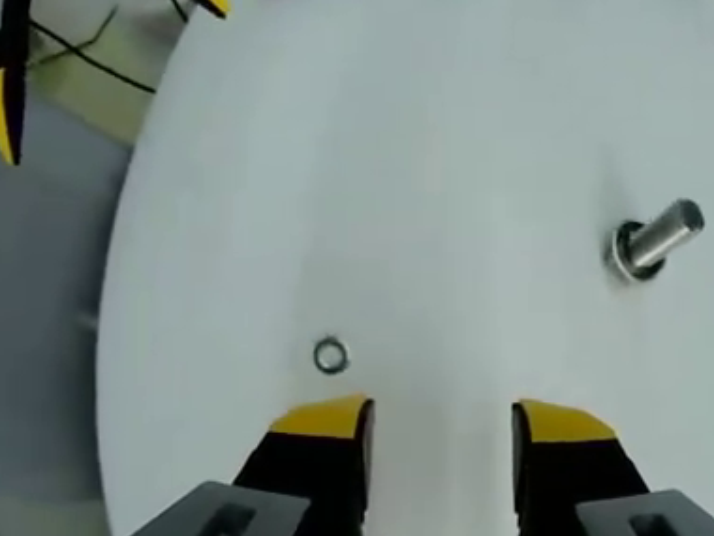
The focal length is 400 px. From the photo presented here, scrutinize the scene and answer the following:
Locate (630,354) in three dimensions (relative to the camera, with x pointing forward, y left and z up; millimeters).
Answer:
(176, -145, -51)

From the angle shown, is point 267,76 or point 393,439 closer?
point 393,439

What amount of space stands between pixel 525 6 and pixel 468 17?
0.055 meters

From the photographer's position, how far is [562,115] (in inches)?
8.76

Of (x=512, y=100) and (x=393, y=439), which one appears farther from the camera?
(x=512, y=100)

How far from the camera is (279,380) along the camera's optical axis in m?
0.200

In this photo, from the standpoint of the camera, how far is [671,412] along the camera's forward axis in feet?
0.530

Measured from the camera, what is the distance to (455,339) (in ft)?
0.637

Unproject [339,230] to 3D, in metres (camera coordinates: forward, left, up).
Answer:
(0.219, 0.010, 0.020)

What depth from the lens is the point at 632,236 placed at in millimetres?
174

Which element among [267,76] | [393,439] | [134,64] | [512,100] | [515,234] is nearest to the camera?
[393,439]

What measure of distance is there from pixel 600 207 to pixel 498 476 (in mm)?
163

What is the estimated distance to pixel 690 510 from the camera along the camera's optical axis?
0.043m

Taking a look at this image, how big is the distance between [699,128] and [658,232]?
16.0 cm

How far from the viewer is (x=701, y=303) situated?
174mm

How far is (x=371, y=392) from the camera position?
0.193 metres

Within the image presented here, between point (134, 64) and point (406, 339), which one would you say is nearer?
point (406, 339)

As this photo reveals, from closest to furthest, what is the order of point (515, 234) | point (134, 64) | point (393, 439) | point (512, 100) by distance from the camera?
point (393, 439) → point (515, 234) → point (512, 100) → point (134, 64)

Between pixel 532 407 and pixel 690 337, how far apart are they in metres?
0.165

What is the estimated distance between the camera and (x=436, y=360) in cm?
19.3

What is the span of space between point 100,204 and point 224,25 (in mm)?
182

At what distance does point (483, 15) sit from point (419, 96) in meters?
0.104

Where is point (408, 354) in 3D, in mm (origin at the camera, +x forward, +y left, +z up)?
(196, -25, -43)
